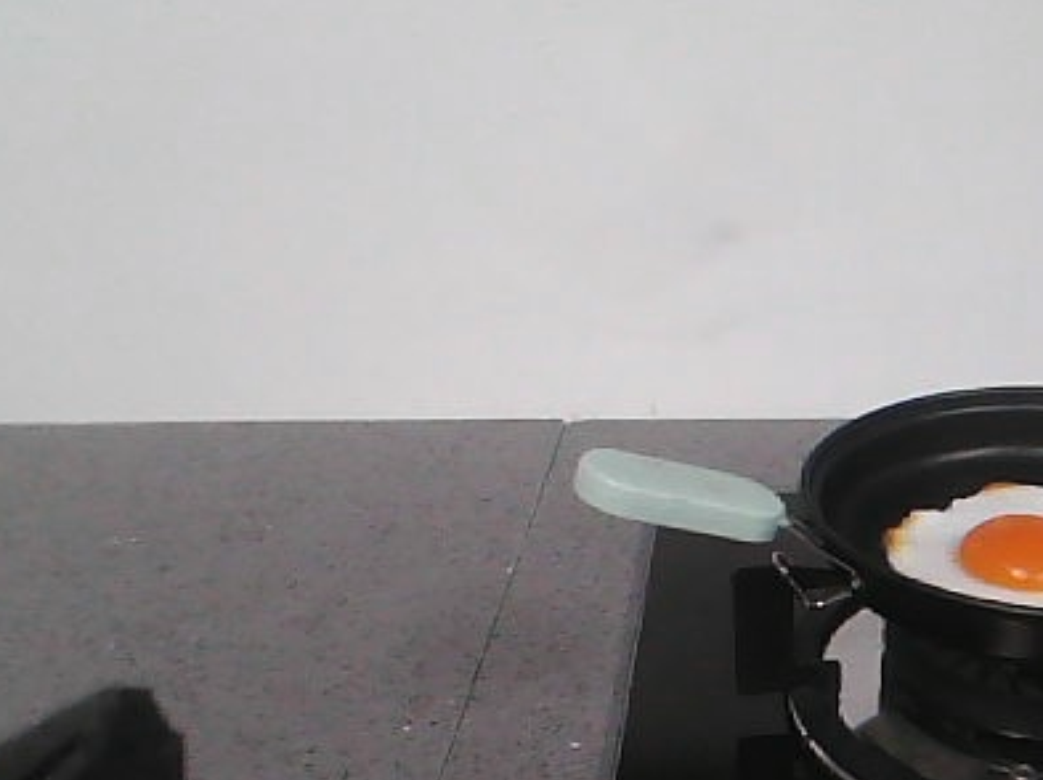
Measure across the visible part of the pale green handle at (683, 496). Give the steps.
Physical size ~ 6.4 cm
Endpoints: (577, 475), (786, 517)
Size in pixels = sqrt((786 - 577)**2 + (517 - 475)**2) = 213 px
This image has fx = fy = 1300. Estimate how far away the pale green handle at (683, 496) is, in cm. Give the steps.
Distance = focal length * physical size / size in pixels = 1300 * 6.4 / 213 = 39.1 cm
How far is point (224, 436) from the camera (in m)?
0.719
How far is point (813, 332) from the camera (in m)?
0.700
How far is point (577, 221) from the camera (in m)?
0.676
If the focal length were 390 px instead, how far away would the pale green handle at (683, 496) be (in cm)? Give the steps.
Distance = focal length * physical size / size in pixels = 390 * 6.4 / 213 = 11.7 cm
